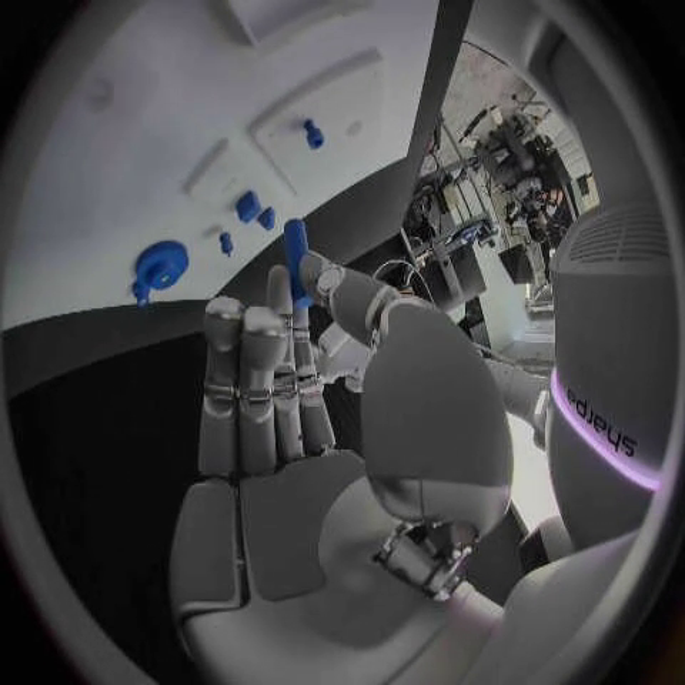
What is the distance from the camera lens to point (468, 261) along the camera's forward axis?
1.261m

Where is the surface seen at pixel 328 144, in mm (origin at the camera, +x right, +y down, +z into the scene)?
(-8, -154, 151)

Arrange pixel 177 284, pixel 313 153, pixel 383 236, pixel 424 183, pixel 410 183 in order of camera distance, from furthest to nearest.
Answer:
1. pixel 424 183
2. pixel 383 236
3. pixel 410 183
4. pixel 177 284
5. pixel 313 153

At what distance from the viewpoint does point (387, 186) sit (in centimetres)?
28.9

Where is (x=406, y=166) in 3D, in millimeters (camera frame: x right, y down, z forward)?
(111, -225, 248)

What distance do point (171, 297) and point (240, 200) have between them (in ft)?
0.581

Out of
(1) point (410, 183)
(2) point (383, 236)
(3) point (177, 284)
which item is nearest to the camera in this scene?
(3) point (177, 284)

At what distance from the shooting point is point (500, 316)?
261.6 centimetres

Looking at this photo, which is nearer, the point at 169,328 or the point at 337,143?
the point at 337,143

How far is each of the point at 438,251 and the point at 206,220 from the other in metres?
1.290

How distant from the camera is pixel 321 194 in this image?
233 millimetres

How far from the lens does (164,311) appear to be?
0.817 feet

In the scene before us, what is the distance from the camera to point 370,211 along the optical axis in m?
0.364

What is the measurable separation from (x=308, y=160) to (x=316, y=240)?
0.210 m

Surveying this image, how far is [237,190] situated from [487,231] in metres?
1.647

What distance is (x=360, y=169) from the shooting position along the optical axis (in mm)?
214

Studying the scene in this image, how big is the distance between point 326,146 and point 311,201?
89 millimetres

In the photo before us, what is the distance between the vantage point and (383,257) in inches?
49.64

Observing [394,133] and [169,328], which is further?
[169,328]

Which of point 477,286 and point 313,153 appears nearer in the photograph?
point 313,153

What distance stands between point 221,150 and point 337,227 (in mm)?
282

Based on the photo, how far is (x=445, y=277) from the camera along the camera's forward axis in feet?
3.676

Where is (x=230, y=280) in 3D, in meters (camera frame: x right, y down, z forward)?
(-0.197, -0.091, 0.318)
